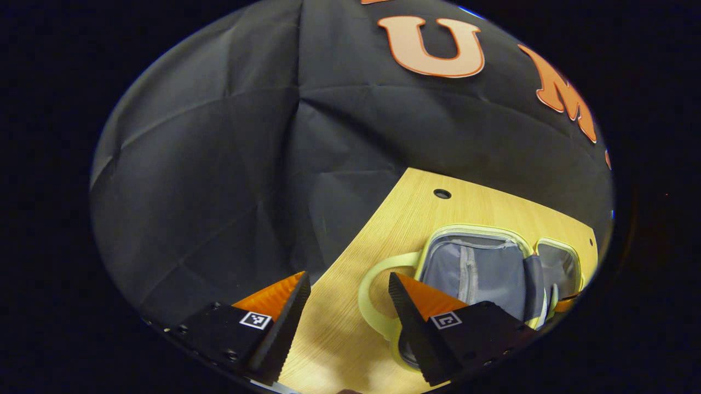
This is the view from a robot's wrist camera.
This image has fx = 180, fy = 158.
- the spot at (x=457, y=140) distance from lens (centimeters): 45
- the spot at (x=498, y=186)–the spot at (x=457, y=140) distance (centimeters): 25
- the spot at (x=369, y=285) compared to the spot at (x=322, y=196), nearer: spot at (x=369, y=285)
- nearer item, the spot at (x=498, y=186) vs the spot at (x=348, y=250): spot at (x=348, y=250)
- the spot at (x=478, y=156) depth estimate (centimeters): 44
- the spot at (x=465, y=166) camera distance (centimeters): 49
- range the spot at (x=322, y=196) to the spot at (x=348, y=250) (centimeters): 40
